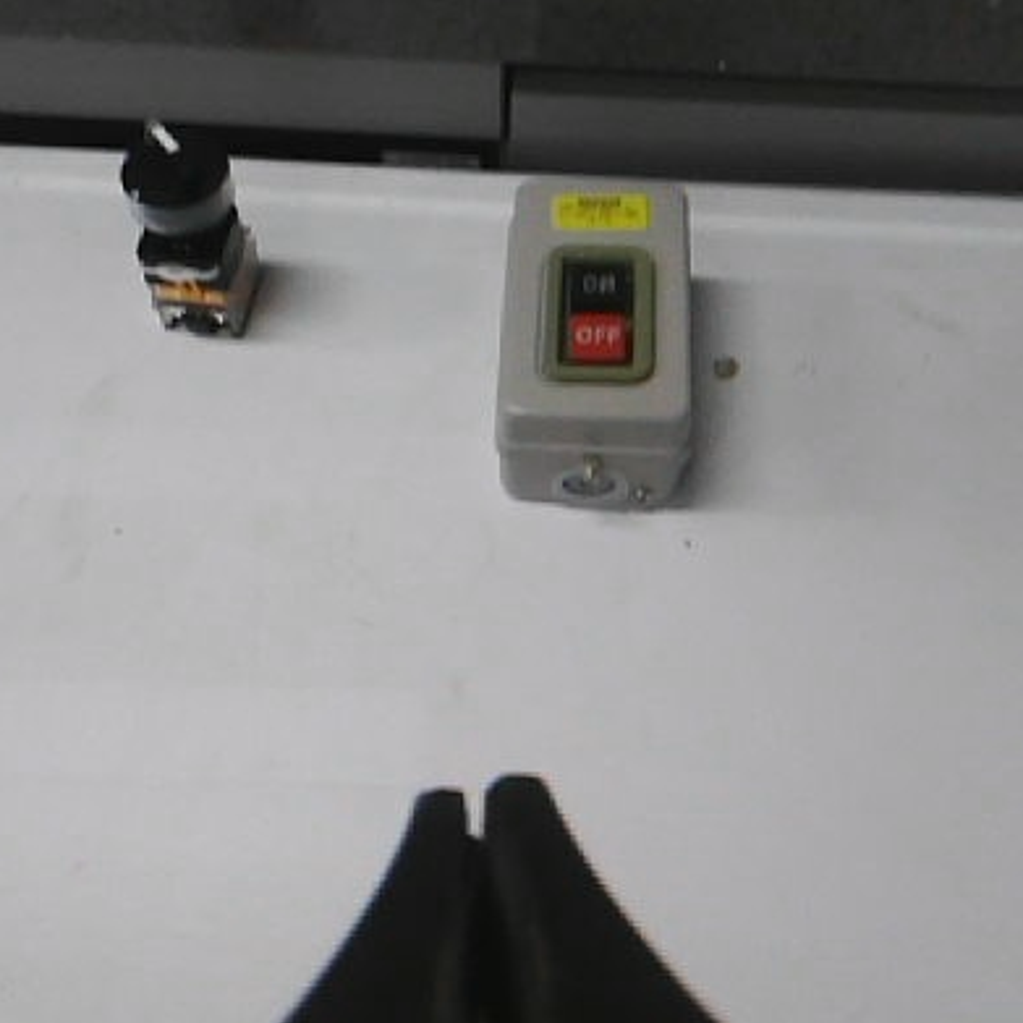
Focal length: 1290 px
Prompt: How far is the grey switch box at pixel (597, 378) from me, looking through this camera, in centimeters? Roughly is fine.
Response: I'd say 38 centimeters.

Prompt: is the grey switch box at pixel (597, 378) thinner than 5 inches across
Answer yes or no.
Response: Yes.

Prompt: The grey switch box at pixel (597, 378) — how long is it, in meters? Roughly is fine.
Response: Looks like 0.11 meters.

